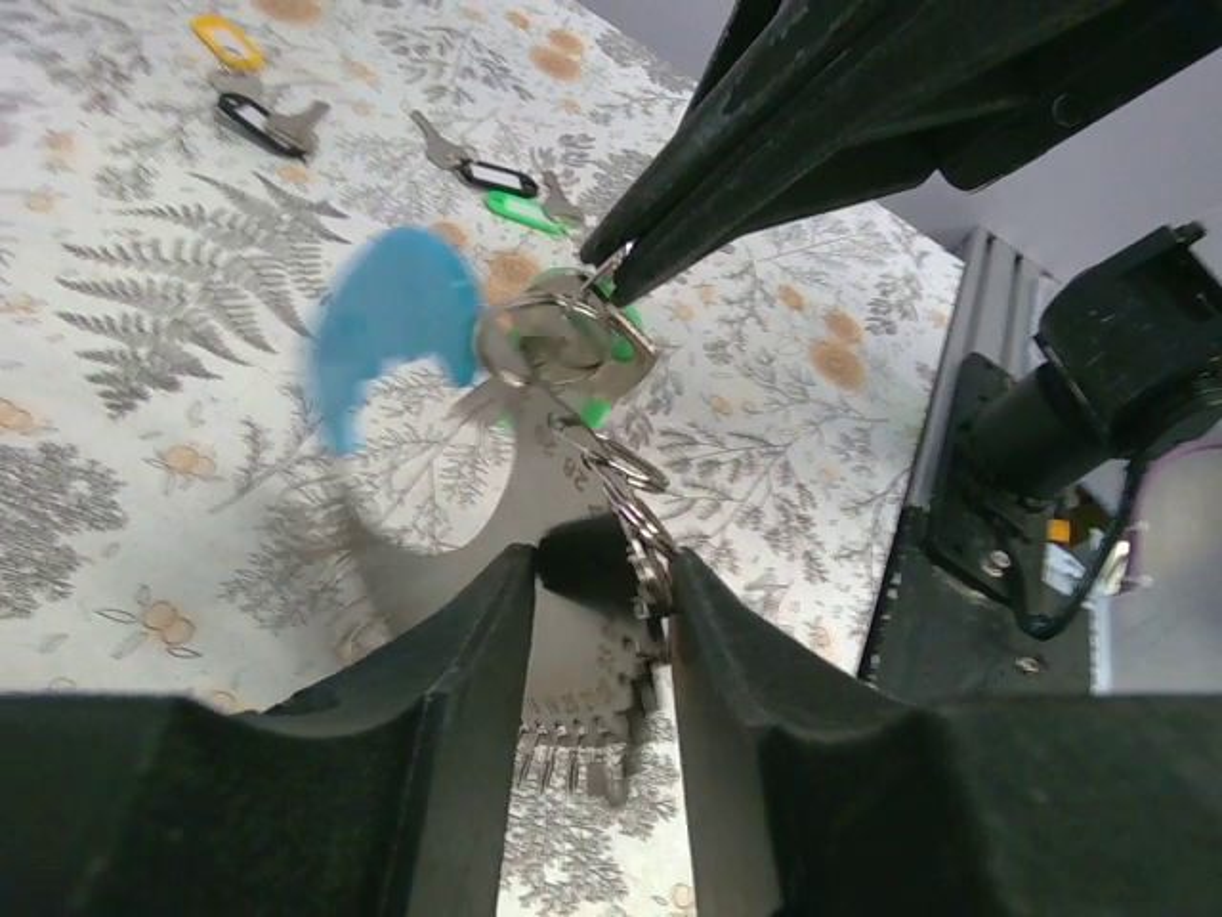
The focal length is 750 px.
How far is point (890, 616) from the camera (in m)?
0.348
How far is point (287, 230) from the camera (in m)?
0.345
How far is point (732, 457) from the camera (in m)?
0.371
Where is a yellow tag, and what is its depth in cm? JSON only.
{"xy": [218, 33], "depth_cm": 40.6}
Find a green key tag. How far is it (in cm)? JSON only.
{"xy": [506, 205], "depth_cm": 41.5}
